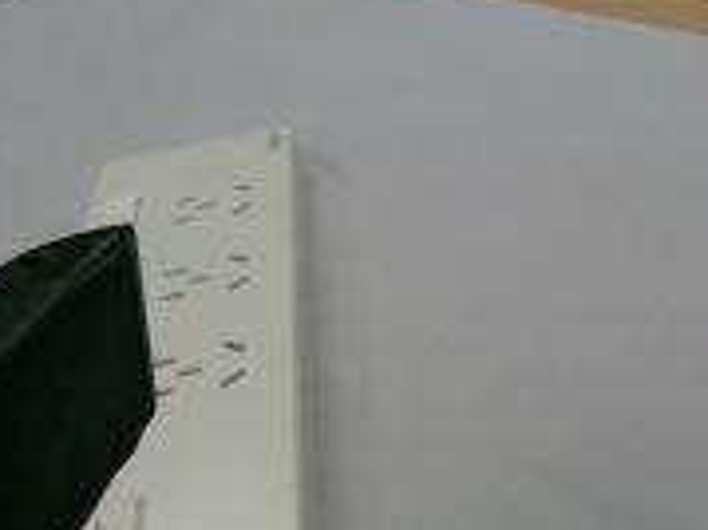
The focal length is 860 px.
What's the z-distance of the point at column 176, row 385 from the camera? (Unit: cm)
28.2
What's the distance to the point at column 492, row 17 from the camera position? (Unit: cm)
47.5
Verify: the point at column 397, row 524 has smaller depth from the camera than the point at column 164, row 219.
Yes.
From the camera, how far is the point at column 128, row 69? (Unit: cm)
51.5
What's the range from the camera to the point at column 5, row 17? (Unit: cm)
61.1
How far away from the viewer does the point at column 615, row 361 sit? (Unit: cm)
27.7
